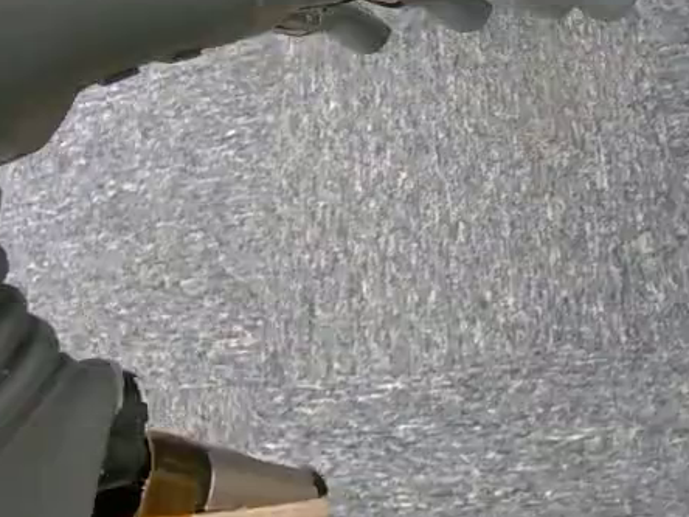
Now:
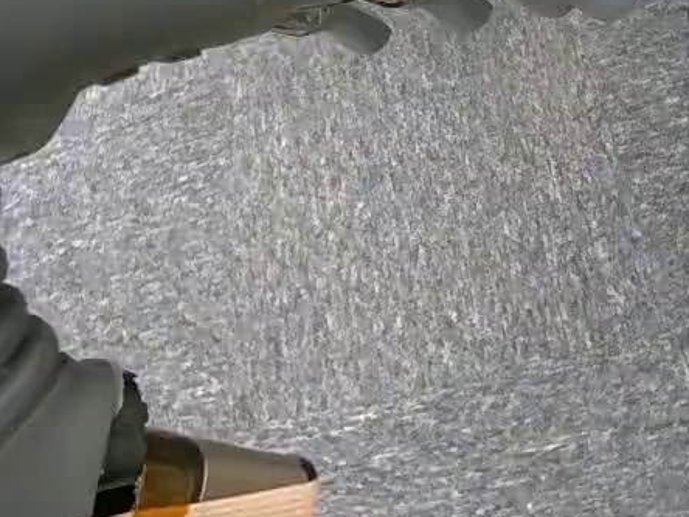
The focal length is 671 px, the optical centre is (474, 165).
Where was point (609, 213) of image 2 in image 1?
[656, 207]
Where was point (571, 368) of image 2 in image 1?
[603, 361]
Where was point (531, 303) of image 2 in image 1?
[568, 291]
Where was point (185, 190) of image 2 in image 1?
[232, 144]
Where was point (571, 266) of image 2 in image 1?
[612, 258]
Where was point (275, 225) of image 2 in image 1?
[318, 188]
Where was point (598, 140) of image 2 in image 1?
[651, 131]
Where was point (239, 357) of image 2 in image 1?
[274, 315]
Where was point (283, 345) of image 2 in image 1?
[317, 307]
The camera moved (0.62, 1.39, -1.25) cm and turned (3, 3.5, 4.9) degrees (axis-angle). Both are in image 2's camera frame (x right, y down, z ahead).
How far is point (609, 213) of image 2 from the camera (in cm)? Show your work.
Same point in image 1: (656, 207)
Lens distortion: small
Corrected for the turn = (656, 207) rotated by (-3, -3.5, -4.9) degrees = (618, 228)
Shift in y = 228 − 213 = 15 px
Pixels from centre = 228 − 165 = 63 px
Depth = (focal length × move down − pixels from centre × move ahead) / shift = (671 × 1.39 − 63 × (-1.25)) / 15 = (932.69 − (-78.75)) / 15 = 1011.44 / 15 = 67.4 cm
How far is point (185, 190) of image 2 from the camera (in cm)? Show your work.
Same point in image 1: (232, 144)
Lens distortion: small
Corrected for the turn = (232, 144) rotated by (-3, -3.5, -4.9) degrees = (185, 202)
Shift in y = 202 − 190 = 12 px
Pixels from centre = 202 − 165 = 37 px
Depth = (focal length × move down − pixels from centre × move ahead) / shift = (671 × 1.39 − 37 × (-1.25)) / 12 = (932.69 − (-46.25)) / 12 = 978.94 / 12 = 81.6 cm
